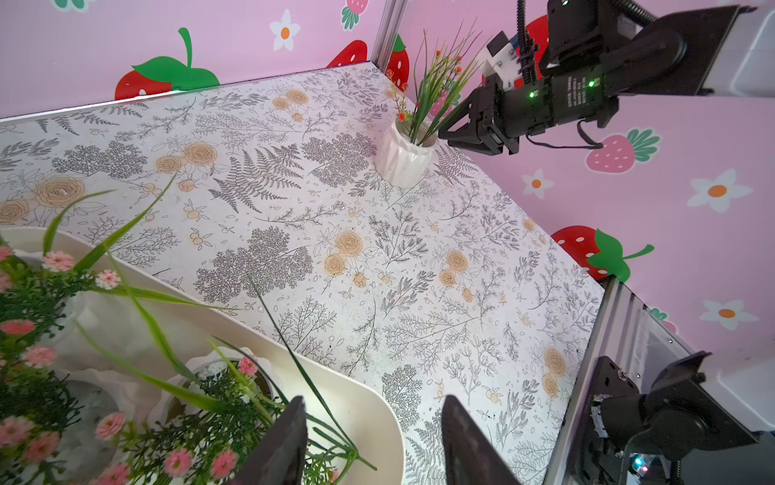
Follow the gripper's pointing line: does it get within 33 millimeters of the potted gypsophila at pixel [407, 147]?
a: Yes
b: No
b: No
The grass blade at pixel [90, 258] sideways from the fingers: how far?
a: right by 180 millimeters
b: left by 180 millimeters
b: left by 180 millimeters
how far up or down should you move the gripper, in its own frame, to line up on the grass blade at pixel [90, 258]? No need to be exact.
Up by 8 millimeters.
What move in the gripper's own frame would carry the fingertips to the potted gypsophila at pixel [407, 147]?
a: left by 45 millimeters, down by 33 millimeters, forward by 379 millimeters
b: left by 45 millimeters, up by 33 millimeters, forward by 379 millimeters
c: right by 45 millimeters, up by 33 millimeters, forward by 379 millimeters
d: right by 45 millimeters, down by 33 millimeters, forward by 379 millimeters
c: right by 45 millimeters, up by 33 millimeters, forward by 379 millimeters
